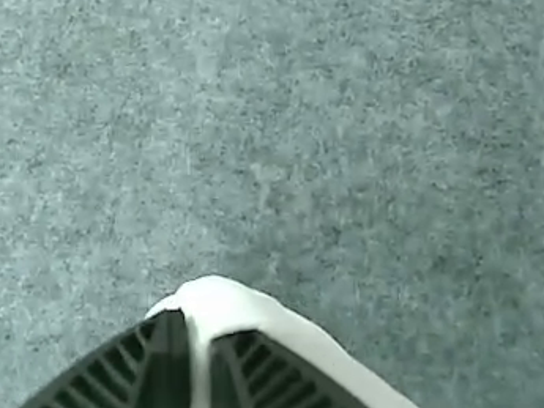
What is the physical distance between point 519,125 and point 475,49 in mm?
31

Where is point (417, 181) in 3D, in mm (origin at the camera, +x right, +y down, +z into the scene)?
(48, -7, 241)

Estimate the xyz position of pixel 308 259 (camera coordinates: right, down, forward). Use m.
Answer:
(0.012, 0.018, 0.234)

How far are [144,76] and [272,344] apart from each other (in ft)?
0.514

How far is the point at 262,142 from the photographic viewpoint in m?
0.245

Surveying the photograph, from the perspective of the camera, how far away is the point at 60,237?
0.235 meters

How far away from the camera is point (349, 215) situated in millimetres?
238

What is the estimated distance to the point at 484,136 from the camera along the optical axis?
0.806ft

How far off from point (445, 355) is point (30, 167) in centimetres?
15.1

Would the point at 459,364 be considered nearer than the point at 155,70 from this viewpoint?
Yes

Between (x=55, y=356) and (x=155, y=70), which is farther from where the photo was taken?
(x=155, y=70)

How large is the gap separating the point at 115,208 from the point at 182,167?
2.6 centimetres

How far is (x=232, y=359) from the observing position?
11.6cm

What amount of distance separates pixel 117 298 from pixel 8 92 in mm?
86

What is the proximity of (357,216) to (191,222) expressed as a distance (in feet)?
0.181

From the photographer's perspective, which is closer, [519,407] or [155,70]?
[519,407]

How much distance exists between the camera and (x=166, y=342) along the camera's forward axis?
0.393ft

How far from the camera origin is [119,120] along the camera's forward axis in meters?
0.247

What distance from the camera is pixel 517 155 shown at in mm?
244

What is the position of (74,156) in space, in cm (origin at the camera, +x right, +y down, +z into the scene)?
(-6.8, -1.6, 24.3)

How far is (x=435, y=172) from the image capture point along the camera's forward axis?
0.795 ft
